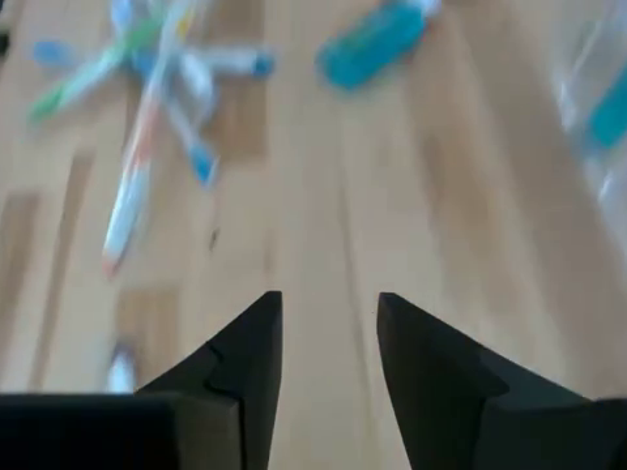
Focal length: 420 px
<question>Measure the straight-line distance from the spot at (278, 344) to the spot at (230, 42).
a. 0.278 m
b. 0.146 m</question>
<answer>a</answer>
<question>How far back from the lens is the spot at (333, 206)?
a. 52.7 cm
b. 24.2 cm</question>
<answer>b</answer>
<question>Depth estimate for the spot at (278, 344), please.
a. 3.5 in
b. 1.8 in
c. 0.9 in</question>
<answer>a</answer>
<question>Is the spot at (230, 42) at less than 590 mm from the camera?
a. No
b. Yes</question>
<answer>b</answer>
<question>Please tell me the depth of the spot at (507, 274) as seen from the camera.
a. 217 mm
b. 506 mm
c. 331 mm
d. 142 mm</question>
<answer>a</answer>
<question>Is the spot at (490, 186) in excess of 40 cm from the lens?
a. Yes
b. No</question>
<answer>b</answer>
